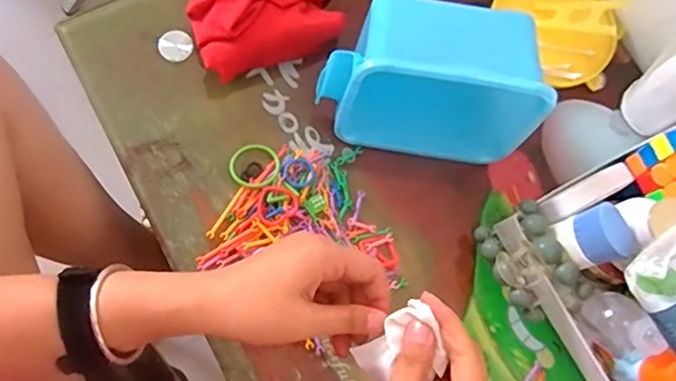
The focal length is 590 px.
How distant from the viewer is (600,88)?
2.158 feet

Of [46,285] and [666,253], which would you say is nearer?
[46,285]

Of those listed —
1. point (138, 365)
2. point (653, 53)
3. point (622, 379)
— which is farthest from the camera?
point (138, 365)

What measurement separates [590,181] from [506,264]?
0.335ft

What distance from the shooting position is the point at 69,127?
1.40 metres

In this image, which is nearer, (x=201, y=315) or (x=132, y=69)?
(x=201, y=315)

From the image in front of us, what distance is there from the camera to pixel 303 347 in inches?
21.00

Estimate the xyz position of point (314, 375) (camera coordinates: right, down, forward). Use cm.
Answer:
(-2.3, 16.8, 52.6)

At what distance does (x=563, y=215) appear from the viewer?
1.742 feet

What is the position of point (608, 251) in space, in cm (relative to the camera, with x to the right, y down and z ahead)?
(21.1, 5.0, 49.7)

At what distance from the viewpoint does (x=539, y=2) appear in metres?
0.66

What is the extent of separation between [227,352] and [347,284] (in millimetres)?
179

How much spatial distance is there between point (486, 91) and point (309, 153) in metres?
0.17

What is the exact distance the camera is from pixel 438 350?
14.50 inches

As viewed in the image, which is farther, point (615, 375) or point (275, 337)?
point (615, 375)

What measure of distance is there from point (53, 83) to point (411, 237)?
110.4cm

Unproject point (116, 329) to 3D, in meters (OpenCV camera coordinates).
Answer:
(-0.136, 0.085, 0.340)

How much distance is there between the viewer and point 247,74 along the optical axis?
1.969 ft

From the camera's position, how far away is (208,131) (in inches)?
22.63

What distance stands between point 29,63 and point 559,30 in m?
1.13

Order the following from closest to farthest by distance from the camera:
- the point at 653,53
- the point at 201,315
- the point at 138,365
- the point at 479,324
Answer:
the point at 201,315, the point at 479,324, the point at 653,53, the point at 138,365

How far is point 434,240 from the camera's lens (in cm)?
58.4

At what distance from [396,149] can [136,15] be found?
29.7 centimetres
